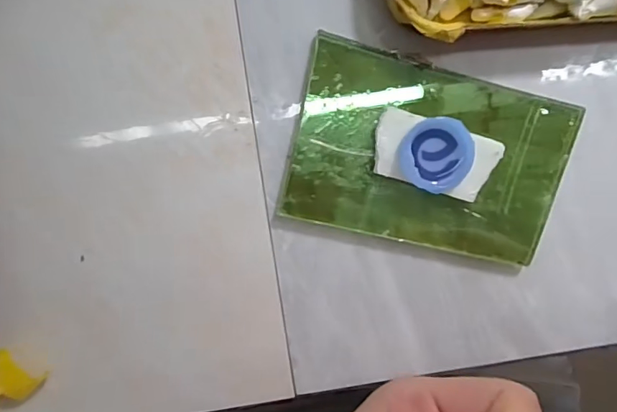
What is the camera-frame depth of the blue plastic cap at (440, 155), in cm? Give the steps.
Opposite edges: (396, 155), (475, 155)
True span across the view: about 2.9 cm
Span in pixels = 475 - 396 = 79 px
Focal length: about 450 px
Depth = focal length * true span / span in pixels = 450 * 2.9 / 79 = 16.5 cm
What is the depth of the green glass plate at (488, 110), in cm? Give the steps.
Opposite edges: (298, 121), (555, 197)
True span across the view: about 10.3 cm
Span in pixels = sqrt((555 - 298)^2 + (197 - 121)^2) = 268 px
Depth = focal length * true span / span in pixels = 450 * 10.3 / 268 = 17.3 cm
